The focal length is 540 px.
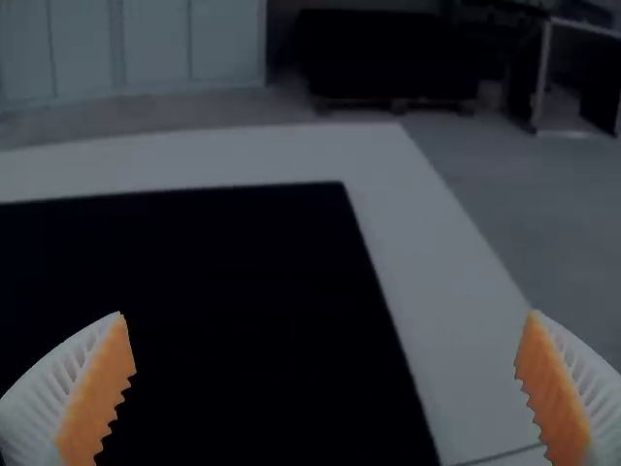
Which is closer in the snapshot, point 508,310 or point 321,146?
point 508,310

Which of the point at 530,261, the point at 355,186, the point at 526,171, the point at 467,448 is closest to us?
the point at 467,448

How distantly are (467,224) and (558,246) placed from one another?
151.4 cm

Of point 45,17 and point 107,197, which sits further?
point 45,17

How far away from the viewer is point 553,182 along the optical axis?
254.6 centimetres

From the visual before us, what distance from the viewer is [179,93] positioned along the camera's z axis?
3265mm

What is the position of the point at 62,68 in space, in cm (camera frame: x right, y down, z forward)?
(-169.8, -116.3, 300.9)

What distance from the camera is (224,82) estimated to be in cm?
325.5

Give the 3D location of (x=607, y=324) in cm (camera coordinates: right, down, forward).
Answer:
(106.4, 29.9, 167.3)

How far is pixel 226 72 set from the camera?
126.79 inches

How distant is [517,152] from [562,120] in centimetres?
81.6

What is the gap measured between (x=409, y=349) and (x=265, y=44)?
9.818ft

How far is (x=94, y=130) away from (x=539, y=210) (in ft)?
7.872

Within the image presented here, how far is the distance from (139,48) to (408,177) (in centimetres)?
272.0

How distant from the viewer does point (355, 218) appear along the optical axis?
2.484ft

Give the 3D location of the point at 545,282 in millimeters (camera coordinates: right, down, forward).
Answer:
(867, 148, 1871)

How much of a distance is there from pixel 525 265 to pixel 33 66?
318.8 centimetres

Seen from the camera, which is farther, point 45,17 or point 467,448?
point 45,17

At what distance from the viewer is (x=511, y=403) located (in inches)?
19.77

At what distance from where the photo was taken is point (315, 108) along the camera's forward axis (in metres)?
3.079

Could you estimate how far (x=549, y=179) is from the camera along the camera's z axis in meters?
2.567

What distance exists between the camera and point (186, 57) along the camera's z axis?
3120mm

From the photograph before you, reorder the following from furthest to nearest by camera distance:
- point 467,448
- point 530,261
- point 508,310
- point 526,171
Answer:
point 526,171 → point 530,261 → point 508,310 → point 467,448
